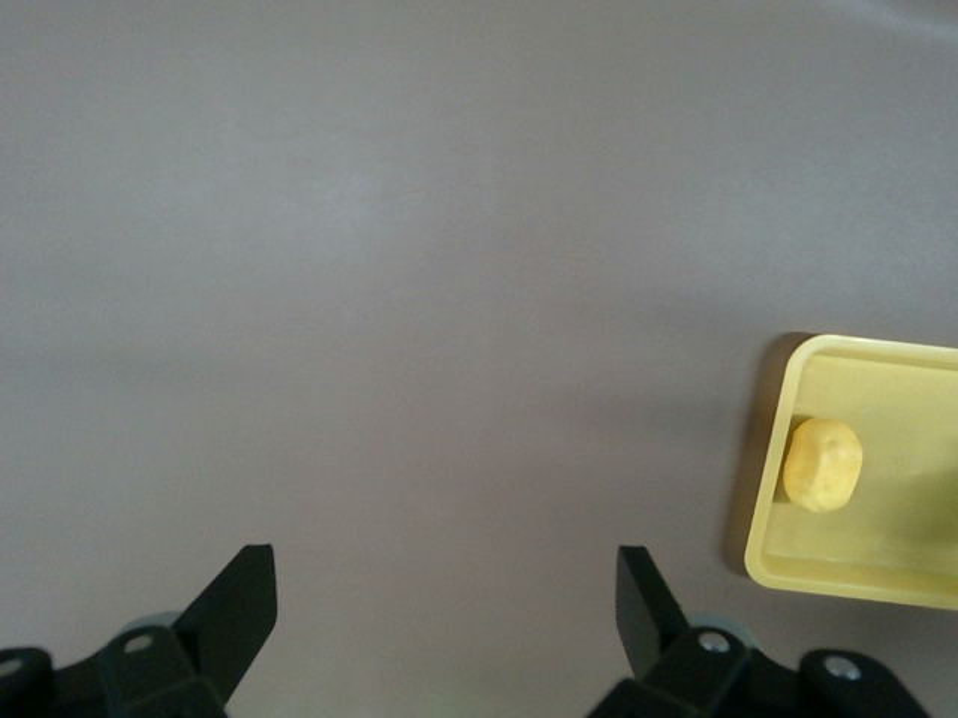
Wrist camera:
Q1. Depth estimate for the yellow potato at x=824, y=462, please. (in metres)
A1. About 0.539 metres.

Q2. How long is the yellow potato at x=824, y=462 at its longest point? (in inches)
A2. Somewhere around 3.5 inches.

